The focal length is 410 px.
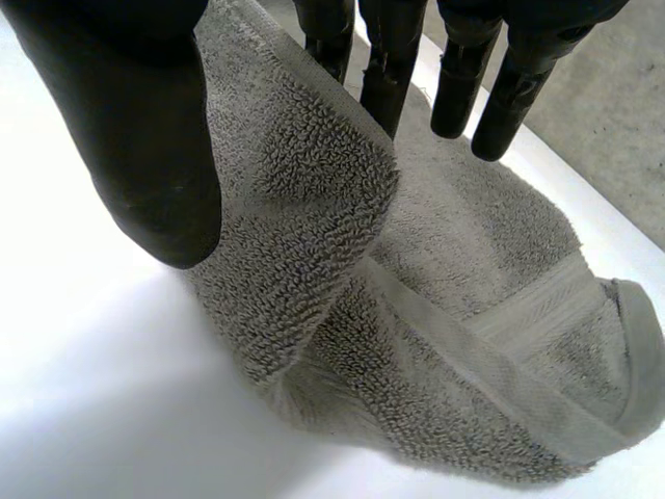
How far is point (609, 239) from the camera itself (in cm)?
51.7

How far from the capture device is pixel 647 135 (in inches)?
21.57

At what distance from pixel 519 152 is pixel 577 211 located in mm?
114

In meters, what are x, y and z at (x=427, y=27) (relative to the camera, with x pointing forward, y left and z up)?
(0.765, -0.185, 0.411)

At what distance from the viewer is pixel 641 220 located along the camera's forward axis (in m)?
0.56

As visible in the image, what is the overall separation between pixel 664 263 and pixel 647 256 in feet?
0.08

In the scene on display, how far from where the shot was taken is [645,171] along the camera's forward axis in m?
0.56

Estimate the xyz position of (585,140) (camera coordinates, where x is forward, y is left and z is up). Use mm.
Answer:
(603, -381, 157)

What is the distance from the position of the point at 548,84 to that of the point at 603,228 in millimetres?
250

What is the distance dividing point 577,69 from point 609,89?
0.184ft

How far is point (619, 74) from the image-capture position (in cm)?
56.3

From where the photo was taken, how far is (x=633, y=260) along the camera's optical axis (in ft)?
1.66

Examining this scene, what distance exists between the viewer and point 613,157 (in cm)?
58.0

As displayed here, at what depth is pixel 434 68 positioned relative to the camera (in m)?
0.66

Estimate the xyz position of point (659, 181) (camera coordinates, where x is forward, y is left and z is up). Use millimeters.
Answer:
(546, -445, 87)

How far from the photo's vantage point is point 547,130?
63.9 centimetres

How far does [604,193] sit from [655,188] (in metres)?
0.06
